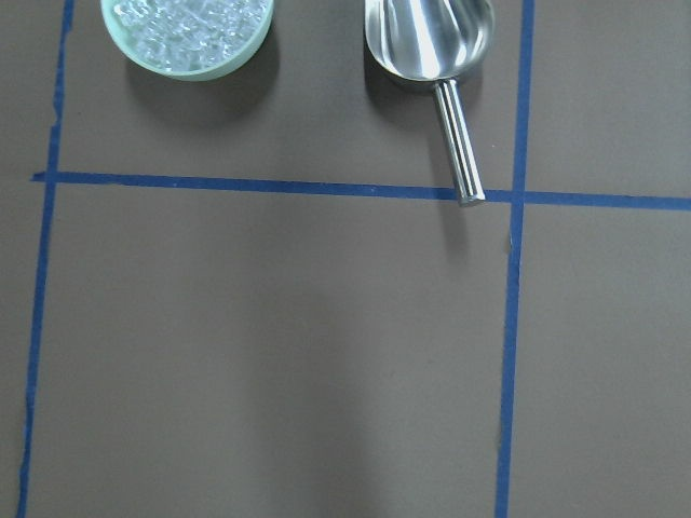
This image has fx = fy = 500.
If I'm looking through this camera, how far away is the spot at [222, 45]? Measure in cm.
39.4
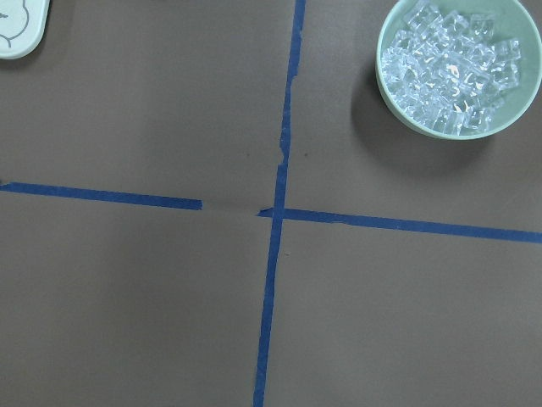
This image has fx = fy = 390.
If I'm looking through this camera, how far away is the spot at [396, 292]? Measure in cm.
36.3
